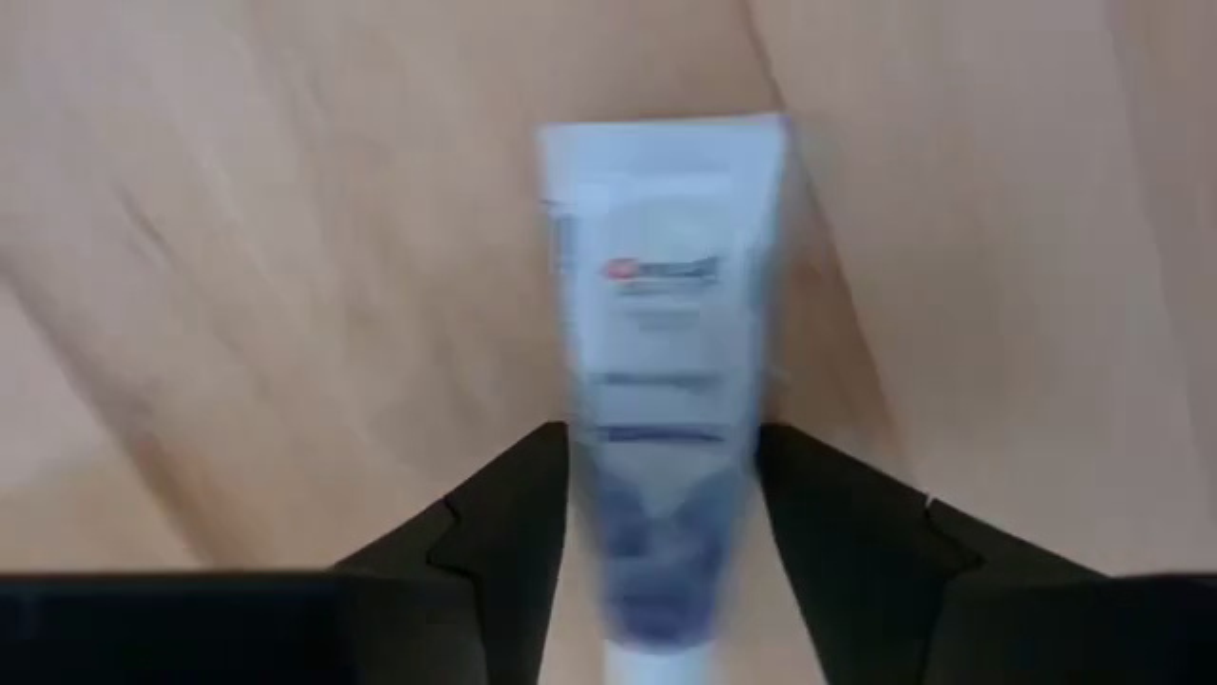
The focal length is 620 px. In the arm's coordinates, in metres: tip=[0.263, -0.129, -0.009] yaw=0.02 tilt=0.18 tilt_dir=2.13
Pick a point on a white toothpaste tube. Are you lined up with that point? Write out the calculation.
White toothpaste tube: pixel (662, 322)
Spot straight below the gripper: (670, 456)
Offset right in the image: about -0.001 m
Offset up in the image: about 0.026 m
Image right, in the arm's axes = (cos(yaw), sin(yaw)) = (cos(0.02), sin(0.02)) = (1.000, 0.020)
Image up, in the arm's axes = (-sin(yaw), cos(yaw)) = (-0.020, 1.000)
Move = offset right * image right + offset up * image up = -0.001 * (1.000, 0.020) + 0.026 * (-0.020, 1.000) = (-0.002, 0.026) m
Target = tip + move = (0.263, -0.129) + (-0.002, 0.026) = (0.261, -0.103) m
Distance to move = sqrt((-0.002)^2 + 0.026^2) = 0.026 m
Lined up (within 0.02 m)? 0.026 >= 0.02, so no
